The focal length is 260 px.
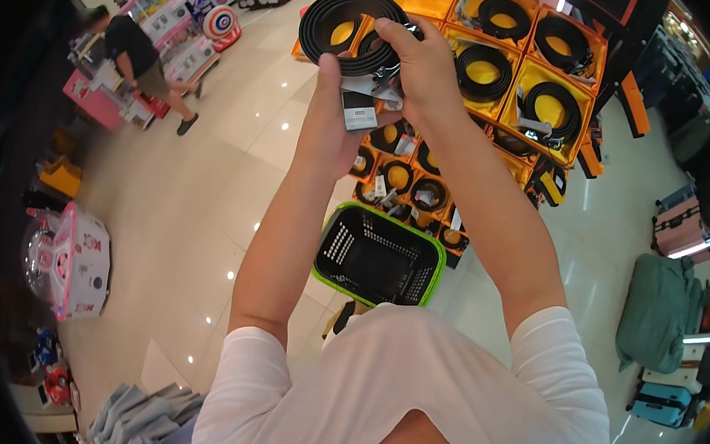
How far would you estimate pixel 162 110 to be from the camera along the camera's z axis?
2120 millimetres

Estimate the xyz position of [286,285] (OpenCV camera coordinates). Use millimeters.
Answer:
(-82, 75, 293)

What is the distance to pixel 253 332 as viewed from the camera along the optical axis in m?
0.265

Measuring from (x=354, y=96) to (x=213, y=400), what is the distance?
370 millimetres

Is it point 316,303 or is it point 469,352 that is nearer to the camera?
point 469,352

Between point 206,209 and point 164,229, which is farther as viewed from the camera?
point 164,229

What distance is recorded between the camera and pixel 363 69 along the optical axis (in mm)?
215

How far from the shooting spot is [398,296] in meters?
1.324

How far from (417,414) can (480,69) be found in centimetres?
53.5

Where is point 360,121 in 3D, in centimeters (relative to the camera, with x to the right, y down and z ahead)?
(0.6, -11.4, 27.5)

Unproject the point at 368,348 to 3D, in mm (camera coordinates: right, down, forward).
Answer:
(16, 168, 311)

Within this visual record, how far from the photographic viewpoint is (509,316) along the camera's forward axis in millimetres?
246

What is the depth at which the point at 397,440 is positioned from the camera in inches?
6.33

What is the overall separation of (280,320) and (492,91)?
487mm

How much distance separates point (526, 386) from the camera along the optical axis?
0.164 meters

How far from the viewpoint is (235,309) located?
296mm

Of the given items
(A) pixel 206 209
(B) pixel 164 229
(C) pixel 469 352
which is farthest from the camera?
(B) pixel 164 229

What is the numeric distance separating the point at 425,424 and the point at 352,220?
107.0cm

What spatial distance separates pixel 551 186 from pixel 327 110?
0.971 m

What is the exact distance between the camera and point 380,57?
211 millimetres

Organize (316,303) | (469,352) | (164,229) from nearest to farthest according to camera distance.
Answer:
(469,352), (316,303), (164,229)

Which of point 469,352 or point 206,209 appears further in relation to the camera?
point 206,209

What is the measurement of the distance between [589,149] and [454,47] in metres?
0.556
